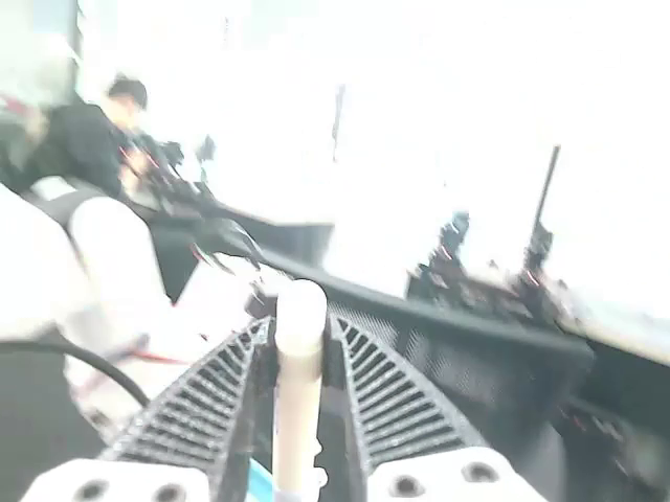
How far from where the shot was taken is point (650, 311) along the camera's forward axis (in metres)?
1.611

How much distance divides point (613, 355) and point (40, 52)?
3.107 m

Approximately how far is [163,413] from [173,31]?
3.253 m

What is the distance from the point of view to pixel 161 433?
8.3 cm

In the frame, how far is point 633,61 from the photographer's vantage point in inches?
64.58

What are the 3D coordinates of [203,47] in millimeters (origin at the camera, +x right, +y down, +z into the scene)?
(-755, -1191, 2858)

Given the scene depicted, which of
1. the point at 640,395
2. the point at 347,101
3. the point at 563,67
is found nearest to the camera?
the point at 640,395

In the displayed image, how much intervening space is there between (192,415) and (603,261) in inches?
72.99

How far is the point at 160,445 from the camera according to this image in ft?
0.265

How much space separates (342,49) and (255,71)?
0.591 meters

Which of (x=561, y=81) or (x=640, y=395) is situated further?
(x=561, y=81)

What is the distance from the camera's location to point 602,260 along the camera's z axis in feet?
5.457

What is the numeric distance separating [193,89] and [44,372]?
2.664 metres

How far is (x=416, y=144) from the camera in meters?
2.174

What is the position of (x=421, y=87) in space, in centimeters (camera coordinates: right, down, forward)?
(41.8, -72.5, 217.2)

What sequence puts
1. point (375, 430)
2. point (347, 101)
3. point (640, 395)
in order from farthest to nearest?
point (347, 101), point (640, 395), point (375, 430)

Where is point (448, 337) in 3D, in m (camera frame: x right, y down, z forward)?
(0.129, 0.099, 0.517)

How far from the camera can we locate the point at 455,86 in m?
2.063

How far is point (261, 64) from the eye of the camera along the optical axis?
8.968 ft

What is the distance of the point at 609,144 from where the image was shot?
1.666 metres

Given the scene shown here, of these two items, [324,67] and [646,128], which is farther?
[324,67]

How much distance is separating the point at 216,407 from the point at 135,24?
3.415m

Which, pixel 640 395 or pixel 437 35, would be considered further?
pixel 437 35
